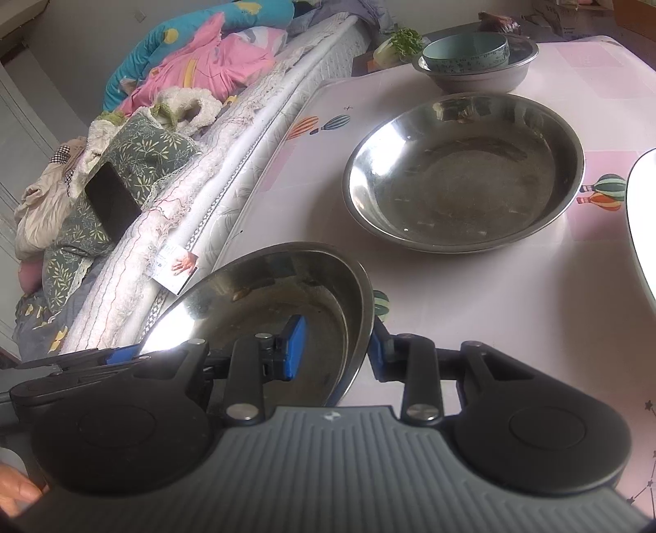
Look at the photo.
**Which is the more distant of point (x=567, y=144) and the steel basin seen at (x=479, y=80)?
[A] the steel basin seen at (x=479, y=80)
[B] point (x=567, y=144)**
[A] the steel basin seen at (x=479, y=80)

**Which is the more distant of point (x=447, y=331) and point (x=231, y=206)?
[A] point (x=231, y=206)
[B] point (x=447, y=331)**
[A] point (x=231, y=206)

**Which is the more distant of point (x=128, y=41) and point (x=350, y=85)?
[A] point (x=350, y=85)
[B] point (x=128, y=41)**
[B] point (x=128, y=41)

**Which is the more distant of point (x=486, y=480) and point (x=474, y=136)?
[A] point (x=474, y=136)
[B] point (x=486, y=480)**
[A] point (x=474, y=136)

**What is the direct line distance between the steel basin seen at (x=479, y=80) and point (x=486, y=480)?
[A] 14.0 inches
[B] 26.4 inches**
[A] 14.0 inches

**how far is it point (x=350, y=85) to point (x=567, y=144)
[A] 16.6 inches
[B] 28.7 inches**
[A] 16.6 inches

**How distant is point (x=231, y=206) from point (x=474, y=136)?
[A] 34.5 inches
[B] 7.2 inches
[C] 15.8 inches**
[C] 15.8 inches

